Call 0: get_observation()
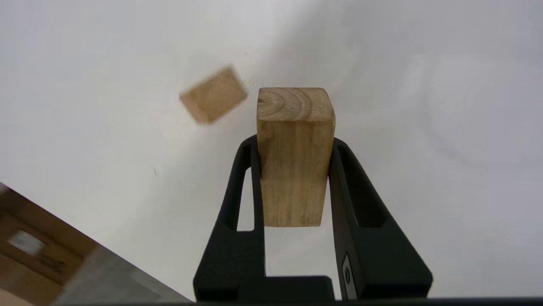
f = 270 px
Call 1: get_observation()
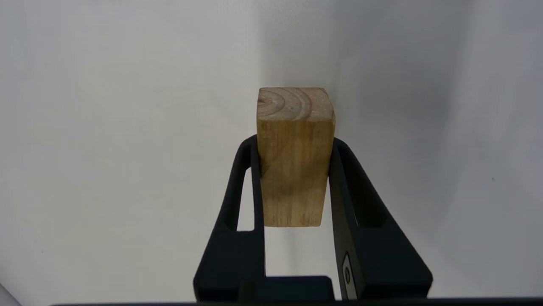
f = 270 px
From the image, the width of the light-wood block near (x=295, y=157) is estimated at 3 cm.
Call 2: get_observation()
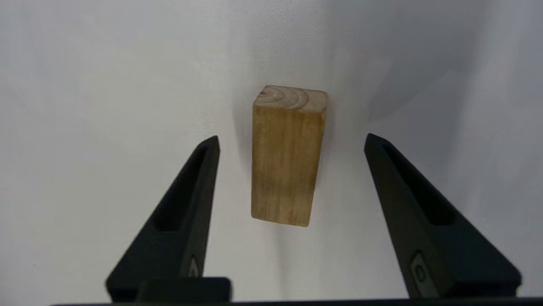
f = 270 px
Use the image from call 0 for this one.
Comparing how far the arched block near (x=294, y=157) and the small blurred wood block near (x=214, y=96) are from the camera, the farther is the small blurred wood block.
